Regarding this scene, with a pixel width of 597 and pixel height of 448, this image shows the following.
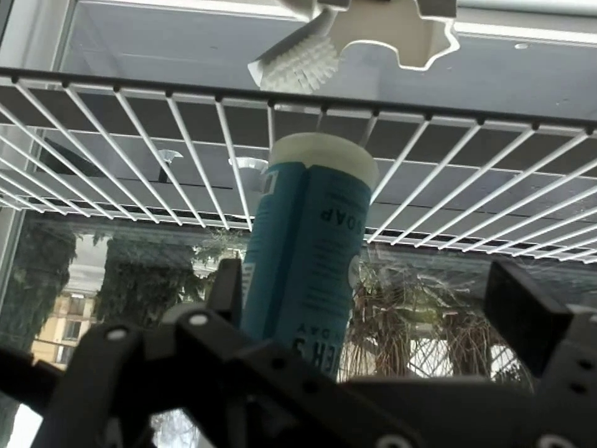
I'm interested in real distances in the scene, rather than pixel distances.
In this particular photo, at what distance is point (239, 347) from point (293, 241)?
4.67 inches

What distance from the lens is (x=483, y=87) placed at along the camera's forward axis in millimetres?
741

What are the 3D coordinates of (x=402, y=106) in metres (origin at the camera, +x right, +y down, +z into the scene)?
(0.049, -0.056, 0.222)

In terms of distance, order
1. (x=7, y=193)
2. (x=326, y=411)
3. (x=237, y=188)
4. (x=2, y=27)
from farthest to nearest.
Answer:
(x=2, y=27), (x=7, y=193), (x=237, y=188), (x=326, y=411)

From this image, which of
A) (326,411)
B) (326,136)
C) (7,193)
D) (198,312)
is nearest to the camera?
(326,411)

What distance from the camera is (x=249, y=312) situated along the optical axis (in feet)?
0.683

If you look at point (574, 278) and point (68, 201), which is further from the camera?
point (574, 278)

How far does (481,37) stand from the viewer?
626 millimetres

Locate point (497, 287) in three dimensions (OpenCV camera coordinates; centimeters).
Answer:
(6.6, 2.1, 15.5)

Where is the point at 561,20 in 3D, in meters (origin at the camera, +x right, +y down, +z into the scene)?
(0.339, -0.263, 0.609)

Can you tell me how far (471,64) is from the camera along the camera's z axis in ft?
2.249

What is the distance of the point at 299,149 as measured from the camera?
22.9 cm

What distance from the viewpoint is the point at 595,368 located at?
9.3 centimetres

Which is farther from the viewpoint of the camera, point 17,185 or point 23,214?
point 23,214

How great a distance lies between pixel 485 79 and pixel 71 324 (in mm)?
686

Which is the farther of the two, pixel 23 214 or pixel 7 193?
pixel 23 214

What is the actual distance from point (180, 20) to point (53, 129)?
42.1cm

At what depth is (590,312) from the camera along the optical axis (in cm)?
12.3

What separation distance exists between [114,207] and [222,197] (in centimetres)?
13.4

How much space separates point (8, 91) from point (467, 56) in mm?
613

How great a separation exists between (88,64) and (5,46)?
0.499ft

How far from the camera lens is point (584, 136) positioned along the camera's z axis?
9.15 inches

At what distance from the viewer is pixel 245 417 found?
0.321 feet
